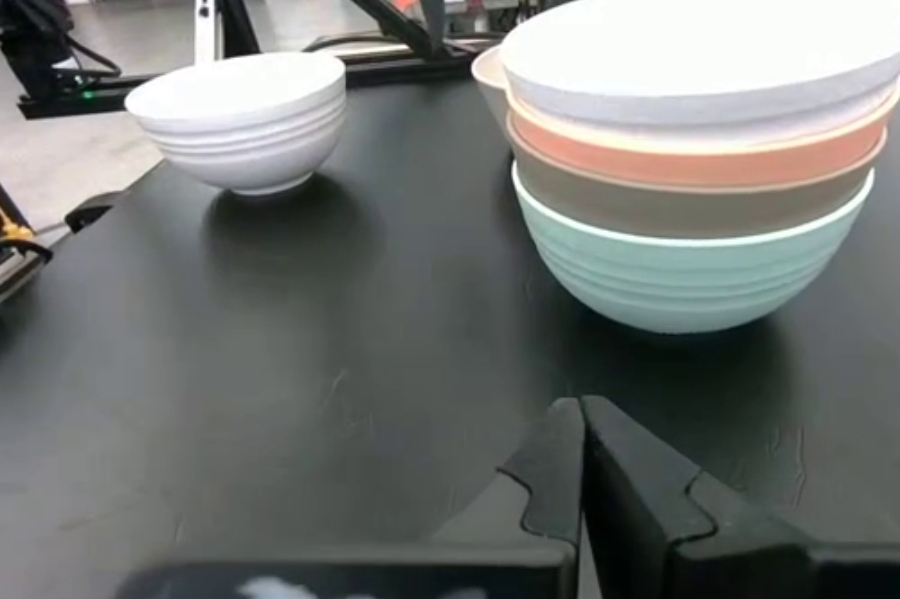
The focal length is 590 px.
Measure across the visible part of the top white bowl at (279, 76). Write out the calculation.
Physical span ≈ 14.1 cm
Opposite edges: (131, 113), (345, 72)
Span in the image = √((345 − 131)² + (113 − 72)²) = 218 px
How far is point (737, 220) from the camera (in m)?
0.197
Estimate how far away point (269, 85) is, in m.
0.455
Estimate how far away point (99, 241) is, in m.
0.404
